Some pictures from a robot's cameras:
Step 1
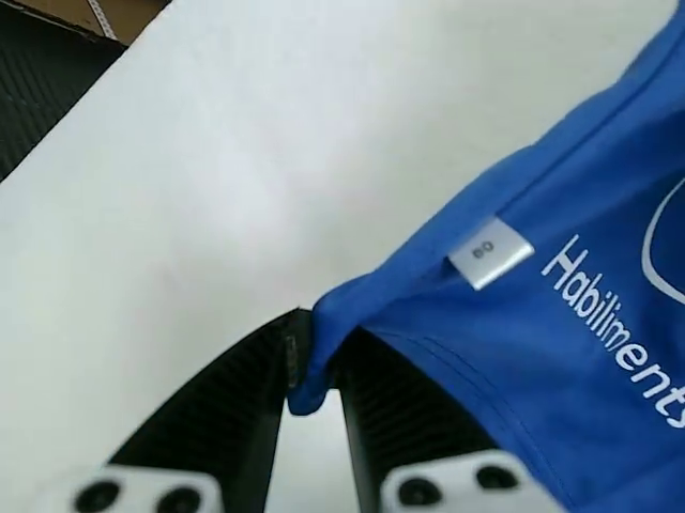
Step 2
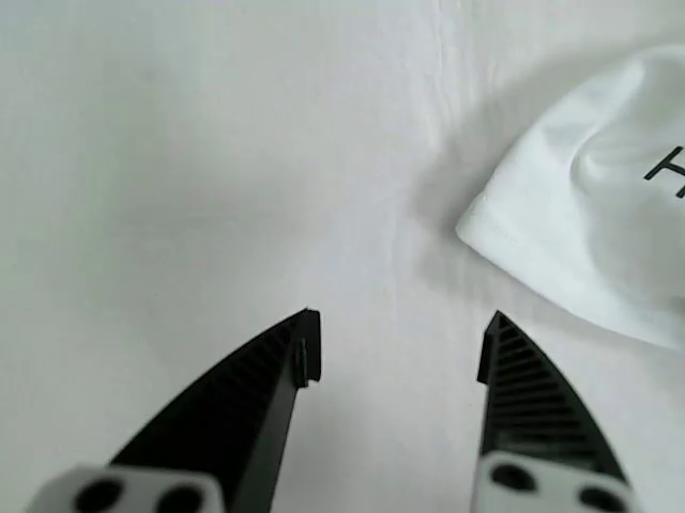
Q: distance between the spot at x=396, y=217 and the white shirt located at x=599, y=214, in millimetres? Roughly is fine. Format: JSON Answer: {"value_mm": 87}
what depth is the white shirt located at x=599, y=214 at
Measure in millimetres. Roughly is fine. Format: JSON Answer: {"value_mm": 210}
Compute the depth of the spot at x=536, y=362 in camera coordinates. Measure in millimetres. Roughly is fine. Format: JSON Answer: {"value_mm": 106}
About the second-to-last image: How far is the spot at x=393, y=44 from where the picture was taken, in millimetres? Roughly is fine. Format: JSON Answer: {"value_mm": 269}
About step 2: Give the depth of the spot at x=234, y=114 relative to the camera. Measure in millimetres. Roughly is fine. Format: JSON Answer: {"value_mm": 238}
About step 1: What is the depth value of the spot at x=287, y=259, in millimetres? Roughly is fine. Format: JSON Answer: {"value_mm": 296}
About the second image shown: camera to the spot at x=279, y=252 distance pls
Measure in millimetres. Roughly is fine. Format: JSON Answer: {"value_mm": 243}
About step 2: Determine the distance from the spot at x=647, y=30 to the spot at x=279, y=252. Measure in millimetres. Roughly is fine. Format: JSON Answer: {"value_mm": 184}
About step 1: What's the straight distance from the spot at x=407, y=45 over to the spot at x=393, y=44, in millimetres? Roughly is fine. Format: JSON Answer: {"value_mm": 8}
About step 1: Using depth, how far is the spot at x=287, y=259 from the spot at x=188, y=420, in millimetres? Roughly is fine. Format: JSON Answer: {"value_mm": 207}
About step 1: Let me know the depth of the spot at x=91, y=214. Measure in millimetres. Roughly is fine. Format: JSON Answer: {"value_mm": 332}
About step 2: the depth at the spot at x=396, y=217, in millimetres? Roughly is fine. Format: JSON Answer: {"value_mm": 228}
